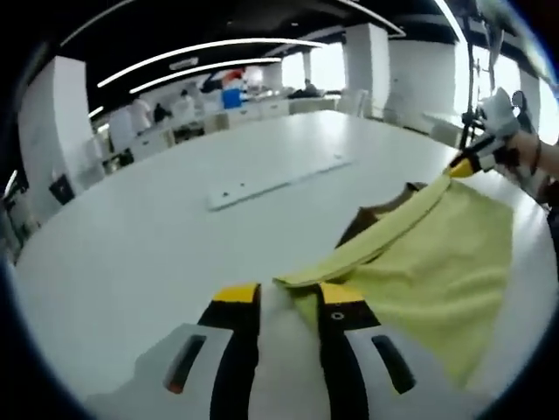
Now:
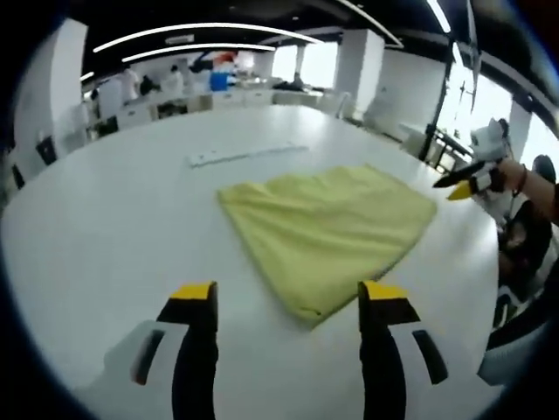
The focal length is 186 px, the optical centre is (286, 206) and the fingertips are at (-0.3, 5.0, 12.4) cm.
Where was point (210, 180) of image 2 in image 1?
[239, 220]
